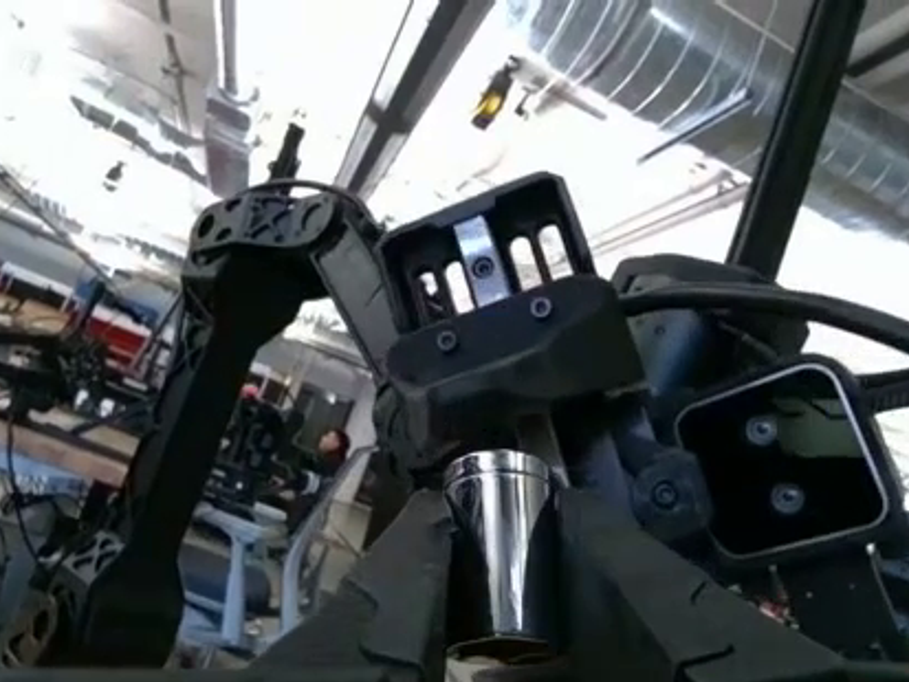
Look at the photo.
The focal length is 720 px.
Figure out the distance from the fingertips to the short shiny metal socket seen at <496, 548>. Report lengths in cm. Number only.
1.8
